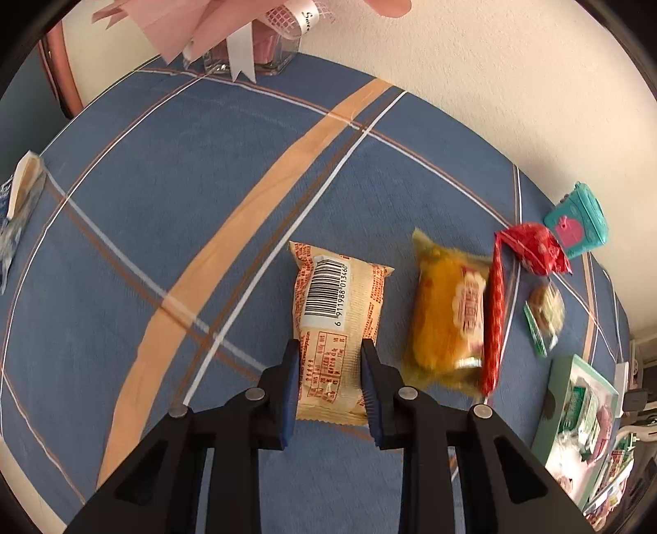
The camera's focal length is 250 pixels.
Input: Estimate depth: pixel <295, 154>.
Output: About 0.193m.
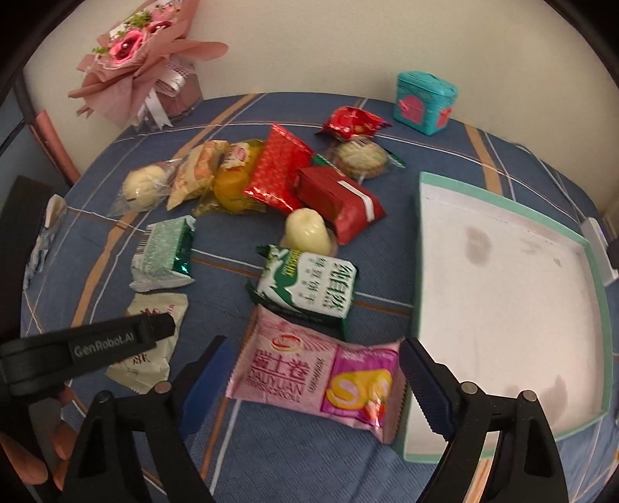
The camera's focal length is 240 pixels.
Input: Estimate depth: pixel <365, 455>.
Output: About 0.121m.
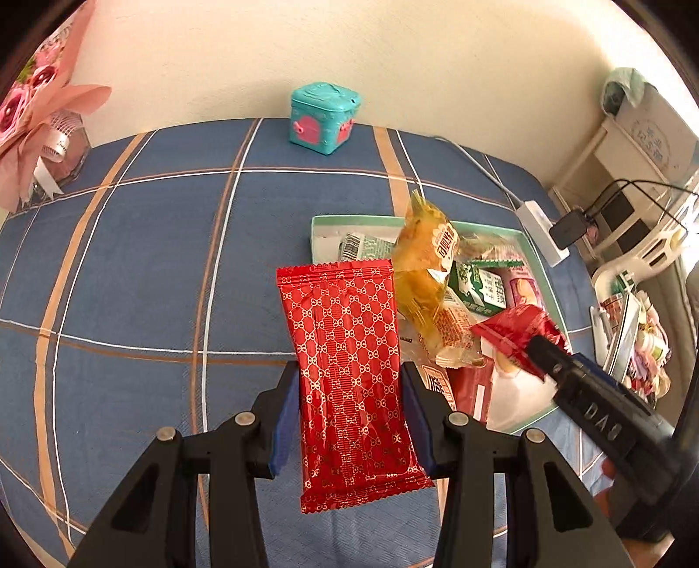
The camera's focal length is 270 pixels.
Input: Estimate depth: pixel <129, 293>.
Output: About 0.206m.
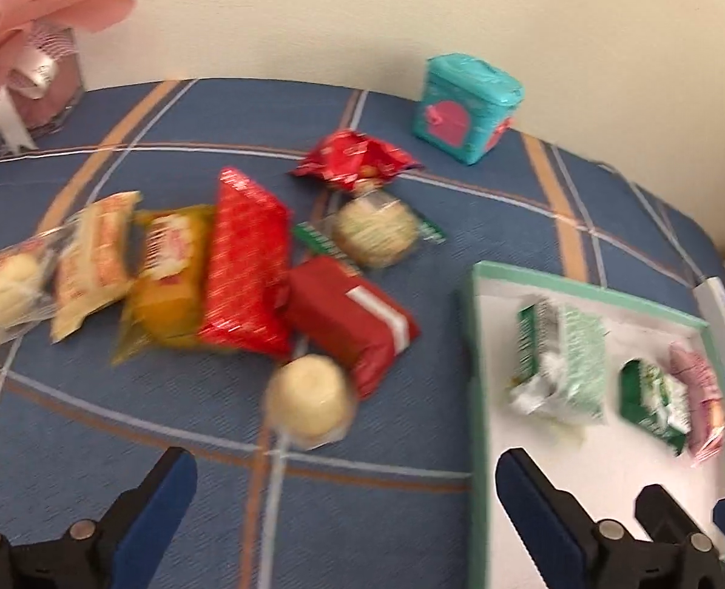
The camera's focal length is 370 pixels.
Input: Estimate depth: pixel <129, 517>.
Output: About 0.059m.
